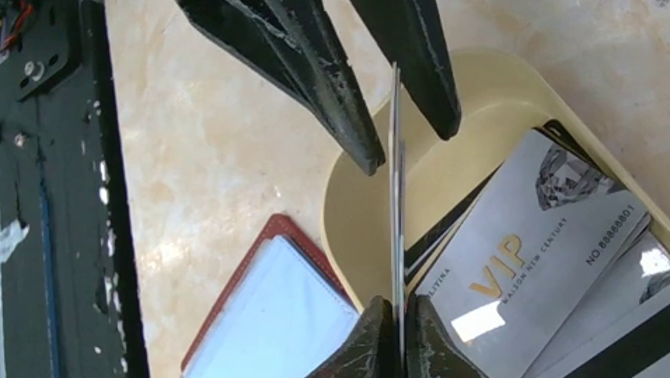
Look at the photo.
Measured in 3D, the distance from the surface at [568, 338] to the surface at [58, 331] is 32.8 cm.
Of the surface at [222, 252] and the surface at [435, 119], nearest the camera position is the surface at [435, 119].
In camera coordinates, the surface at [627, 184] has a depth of 19.3 cm.
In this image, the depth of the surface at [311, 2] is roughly 14.8 cm.
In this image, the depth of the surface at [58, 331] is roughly 40.4 cm.
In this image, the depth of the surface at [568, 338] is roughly 20.3 cm.
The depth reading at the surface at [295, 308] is 28.3 cm.
